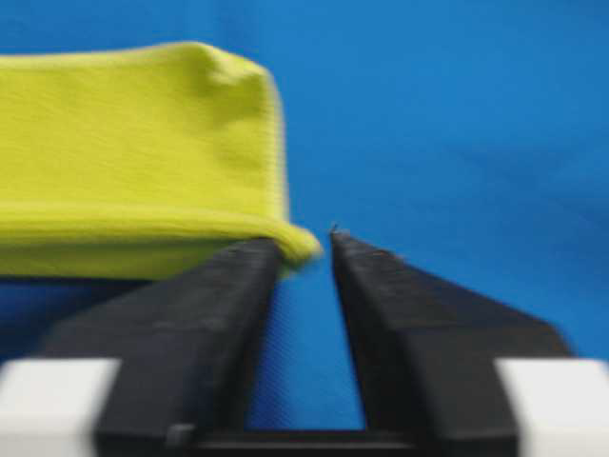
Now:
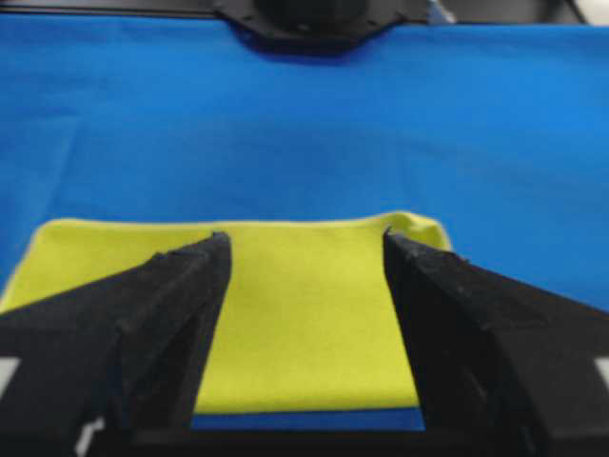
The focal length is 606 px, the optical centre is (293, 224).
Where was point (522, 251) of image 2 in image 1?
[404, 96]
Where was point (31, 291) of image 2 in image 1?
out of view
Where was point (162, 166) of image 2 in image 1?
out of view
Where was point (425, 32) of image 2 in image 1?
out of view
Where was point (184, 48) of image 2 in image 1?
out of view
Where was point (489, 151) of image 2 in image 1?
out of view
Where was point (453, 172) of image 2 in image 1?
out of view
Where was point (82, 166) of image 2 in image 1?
out of view
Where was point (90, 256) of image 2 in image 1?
out of view
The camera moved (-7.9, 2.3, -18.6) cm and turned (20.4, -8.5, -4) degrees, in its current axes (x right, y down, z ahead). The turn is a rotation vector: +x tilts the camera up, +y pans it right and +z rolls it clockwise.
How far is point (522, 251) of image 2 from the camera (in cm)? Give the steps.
In image 1: (404, 96)
Lens distortion: small
Corrected for the turn = (404, 96) rotated by (-20.4, 8.5, 4) degrees = (501, 325)
Shift in y = 325 - 251 = 74 px
Pixels from centre = 325 - 224 = 101 px
Depth = (focal length · move down - pixels from centre · move ahead) / shift = (606 · 2.3 - 101 · (-18.6)) / 74 = (1393.8 - (-1878.6)) / 74 = 3272.4 / 74 = 44.2 cm
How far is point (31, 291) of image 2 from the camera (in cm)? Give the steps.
In image 1: out of view, so can't triangulate
Depth by eye ≈ 40.1 cm
